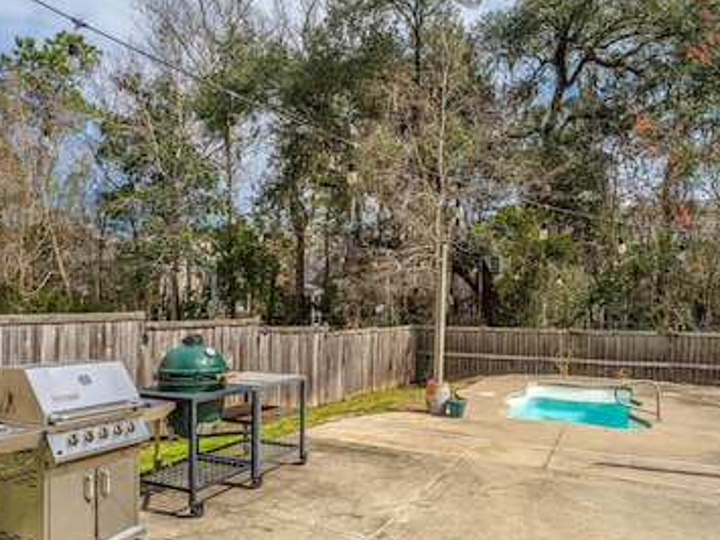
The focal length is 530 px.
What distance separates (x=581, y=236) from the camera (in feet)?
46.3

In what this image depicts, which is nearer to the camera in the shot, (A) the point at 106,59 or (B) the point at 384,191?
(B) the point at 384,191

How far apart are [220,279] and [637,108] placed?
11.8 metres

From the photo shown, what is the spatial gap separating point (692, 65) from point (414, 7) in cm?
683

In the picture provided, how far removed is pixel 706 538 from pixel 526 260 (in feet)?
33.7

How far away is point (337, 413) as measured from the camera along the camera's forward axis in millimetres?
8318

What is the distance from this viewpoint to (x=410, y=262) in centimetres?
1339

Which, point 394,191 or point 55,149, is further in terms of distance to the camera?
point 55,149

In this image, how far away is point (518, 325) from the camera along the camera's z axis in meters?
13.7

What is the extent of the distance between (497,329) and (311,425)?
671 cm

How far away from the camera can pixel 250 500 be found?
416 centimetres

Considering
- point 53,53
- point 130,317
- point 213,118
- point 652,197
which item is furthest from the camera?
point 53,53

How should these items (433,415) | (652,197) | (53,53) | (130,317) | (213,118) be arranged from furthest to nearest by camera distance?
(53,53)
(213,118)
(652,197)
(433,415)
(130,317)

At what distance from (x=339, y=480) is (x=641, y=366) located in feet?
29.3

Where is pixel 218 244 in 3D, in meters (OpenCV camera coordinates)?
(-3.89, -0.63, 14.88)

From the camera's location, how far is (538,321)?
13.5 m

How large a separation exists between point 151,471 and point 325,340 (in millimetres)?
5047

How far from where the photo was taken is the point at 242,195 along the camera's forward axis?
16369 millimetres

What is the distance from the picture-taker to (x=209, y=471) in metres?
4.92

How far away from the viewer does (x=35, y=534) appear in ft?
9.13

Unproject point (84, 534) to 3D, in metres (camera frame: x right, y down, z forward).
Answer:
(-1.57, 1.52, 2.94)

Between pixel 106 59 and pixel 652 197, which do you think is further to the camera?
pixel 106 59

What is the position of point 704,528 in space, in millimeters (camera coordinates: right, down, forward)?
(2507, 1882, 3598)
